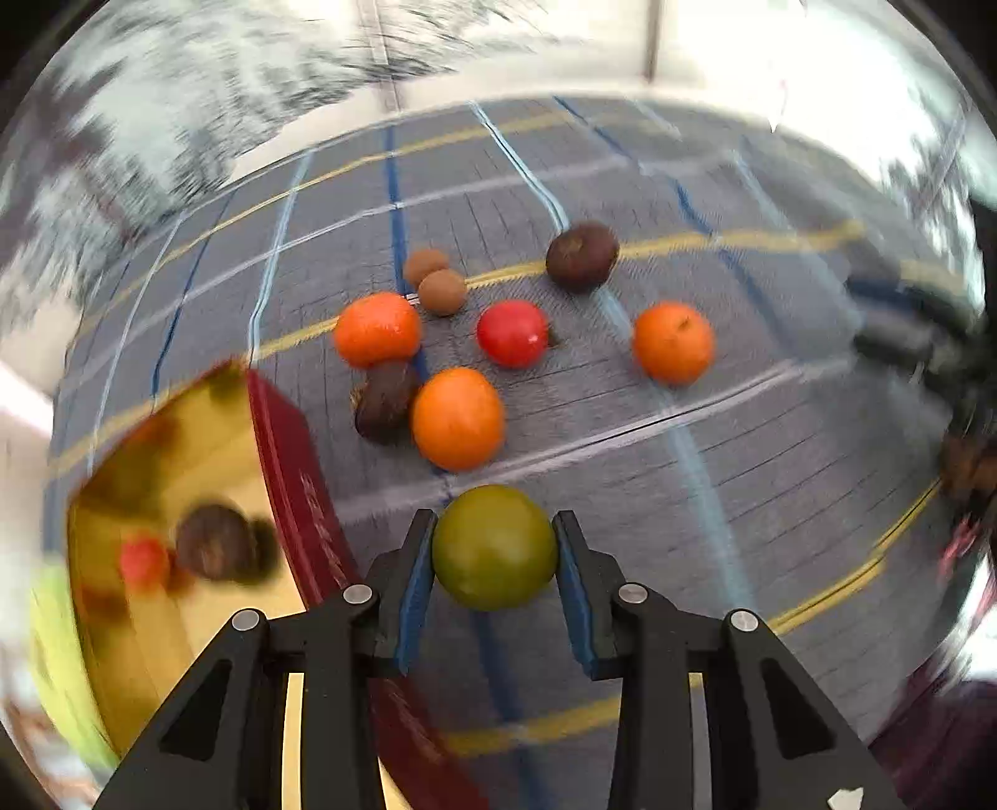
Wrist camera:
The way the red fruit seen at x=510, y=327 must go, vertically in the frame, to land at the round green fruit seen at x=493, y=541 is down.
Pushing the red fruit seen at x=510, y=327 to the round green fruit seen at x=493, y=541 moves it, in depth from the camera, closer
